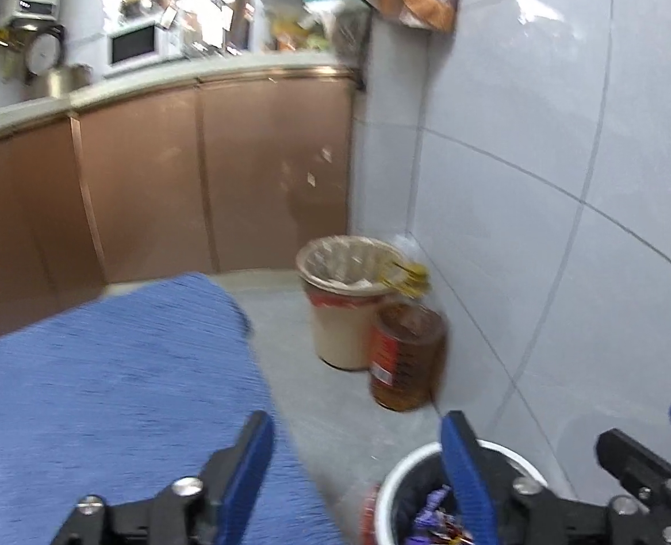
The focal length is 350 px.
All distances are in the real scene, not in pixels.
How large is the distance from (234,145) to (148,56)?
0.805 m

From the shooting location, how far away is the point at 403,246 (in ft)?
3.101

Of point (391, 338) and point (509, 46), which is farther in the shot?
point (391, 338)

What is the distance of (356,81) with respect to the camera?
857mm

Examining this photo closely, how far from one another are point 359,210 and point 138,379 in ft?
2.679

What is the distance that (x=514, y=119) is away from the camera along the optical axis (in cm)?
45.0

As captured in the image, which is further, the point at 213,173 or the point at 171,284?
the point at 213,173

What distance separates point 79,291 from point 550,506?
1241mm

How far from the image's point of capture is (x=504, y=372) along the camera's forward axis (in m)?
0.508

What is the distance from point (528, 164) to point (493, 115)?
135 mm

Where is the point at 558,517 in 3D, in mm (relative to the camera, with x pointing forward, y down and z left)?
(50, 51, -48)

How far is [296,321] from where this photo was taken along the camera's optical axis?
1096 millimetres

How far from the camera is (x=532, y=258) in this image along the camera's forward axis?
44.0cm

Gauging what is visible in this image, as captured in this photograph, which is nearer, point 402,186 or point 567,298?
point 567,298

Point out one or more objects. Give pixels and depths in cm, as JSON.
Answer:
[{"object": "blue cloth", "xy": [75, 397], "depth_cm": 24.0}, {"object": "white-rimmed bin", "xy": [392, 512], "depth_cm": 35.1}]

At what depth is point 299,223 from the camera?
1135mm

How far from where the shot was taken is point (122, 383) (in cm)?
25.9

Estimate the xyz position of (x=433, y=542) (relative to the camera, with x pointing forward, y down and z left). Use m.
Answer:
(0.384, 0.385, -0.139)
